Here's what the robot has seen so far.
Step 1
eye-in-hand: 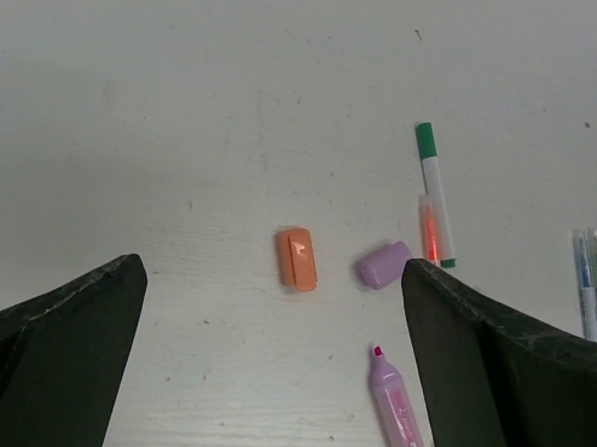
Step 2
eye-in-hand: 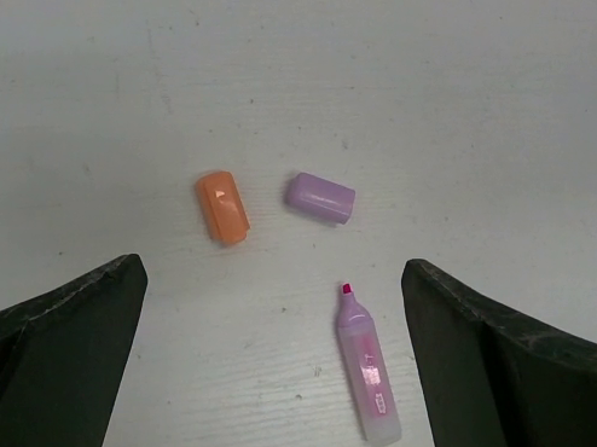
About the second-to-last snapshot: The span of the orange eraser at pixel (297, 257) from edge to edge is 0.025 metres.
